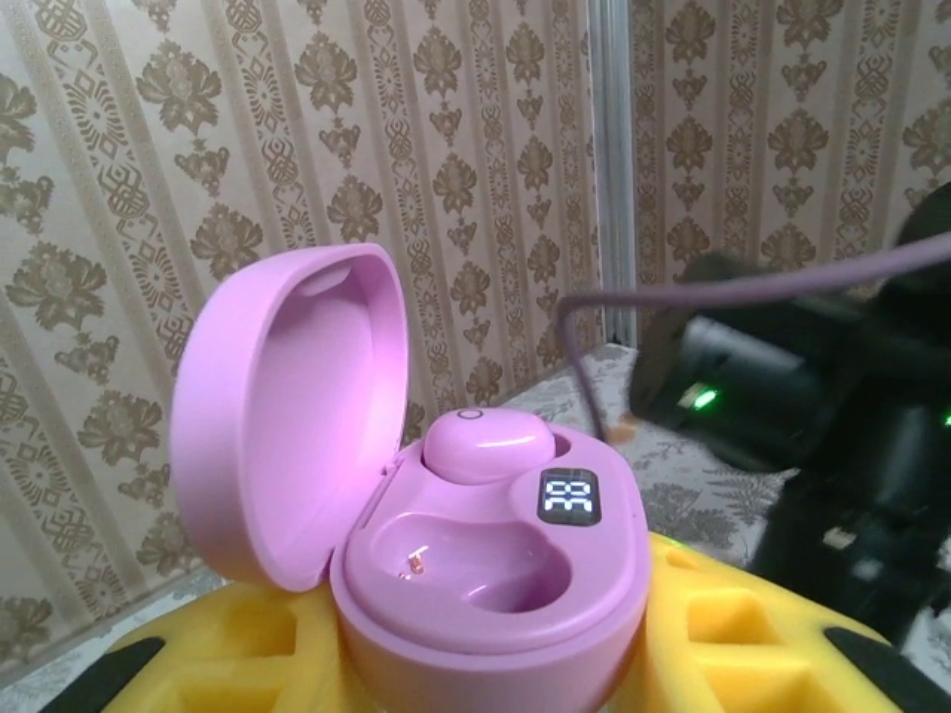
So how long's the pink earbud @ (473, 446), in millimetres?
21 millimetres.
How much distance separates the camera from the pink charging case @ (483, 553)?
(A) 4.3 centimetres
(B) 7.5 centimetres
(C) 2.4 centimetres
B
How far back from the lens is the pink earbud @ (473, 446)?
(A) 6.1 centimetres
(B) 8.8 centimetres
B
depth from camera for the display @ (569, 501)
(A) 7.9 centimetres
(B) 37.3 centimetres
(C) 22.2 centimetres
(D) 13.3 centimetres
A
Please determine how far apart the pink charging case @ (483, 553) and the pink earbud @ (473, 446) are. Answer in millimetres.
18 millimetres.
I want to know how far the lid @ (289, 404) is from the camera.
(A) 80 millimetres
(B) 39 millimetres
A
